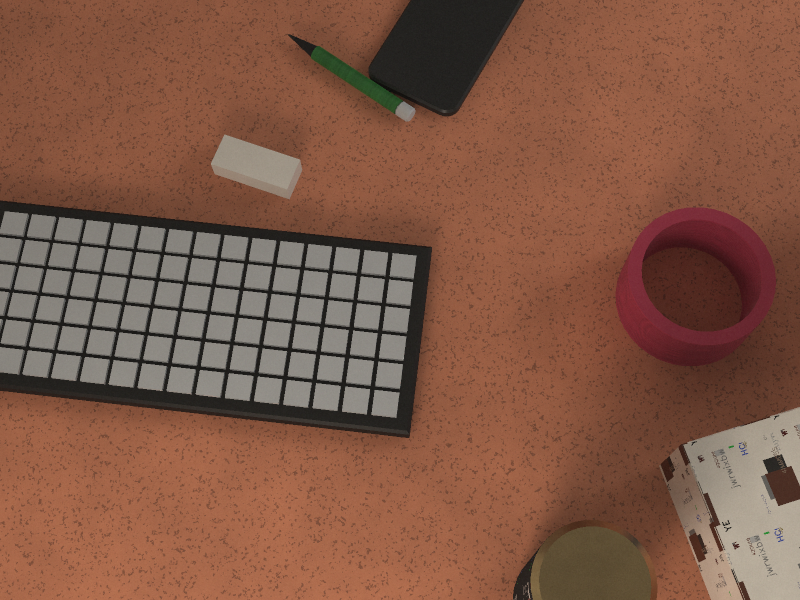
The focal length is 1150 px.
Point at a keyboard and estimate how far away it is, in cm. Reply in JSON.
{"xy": [211, 318], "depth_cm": 75.8}
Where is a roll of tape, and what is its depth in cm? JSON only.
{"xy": [716, 243], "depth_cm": 76.8}
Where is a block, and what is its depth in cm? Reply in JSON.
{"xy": [256, 166], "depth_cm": 79.4}
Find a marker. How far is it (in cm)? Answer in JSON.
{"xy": [357, 79], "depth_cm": 82.2}
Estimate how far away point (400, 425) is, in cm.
73.6
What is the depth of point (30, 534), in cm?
72.9
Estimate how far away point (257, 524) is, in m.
0.730
